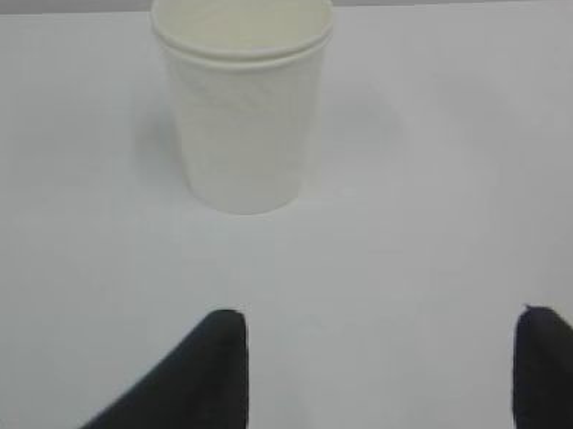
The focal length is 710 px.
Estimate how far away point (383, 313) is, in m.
0.277
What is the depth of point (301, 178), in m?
0.325
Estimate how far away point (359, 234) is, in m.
0.311
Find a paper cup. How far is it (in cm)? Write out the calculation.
Pixel: (245, 89)
Endpoints: (168, 78), (314, 105)
Size in the image = √((314 - 168)² + (105 - 78)²) = 148 px
Physical size ≈ 5.8 cm
Distance from the camera = focal length × physical size / size in the image = 710 × 5.8 / 148 = 27.8 cm
